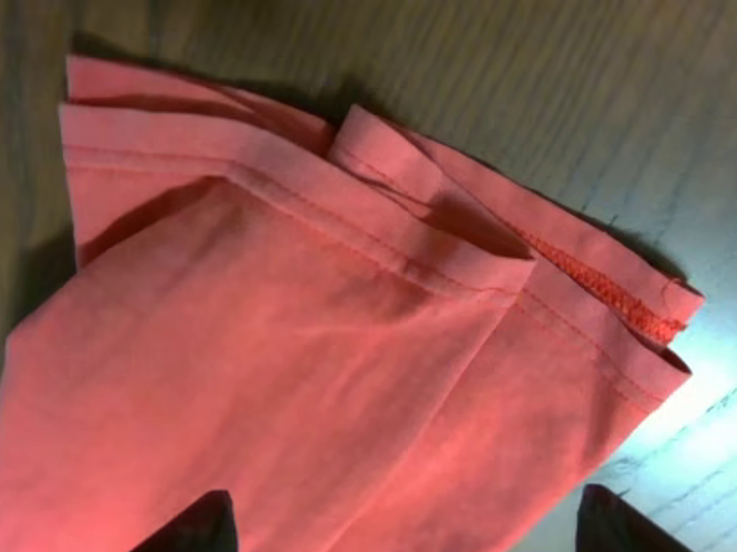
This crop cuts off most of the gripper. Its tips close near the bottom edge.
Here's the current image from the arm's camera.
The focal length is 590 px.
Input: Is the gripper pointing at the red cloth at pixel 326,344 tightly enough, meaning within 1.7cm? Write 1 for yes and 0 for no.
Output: 0
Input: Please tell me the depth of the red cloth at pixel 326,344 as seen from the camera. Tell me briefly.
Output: Close to 20.1cm.
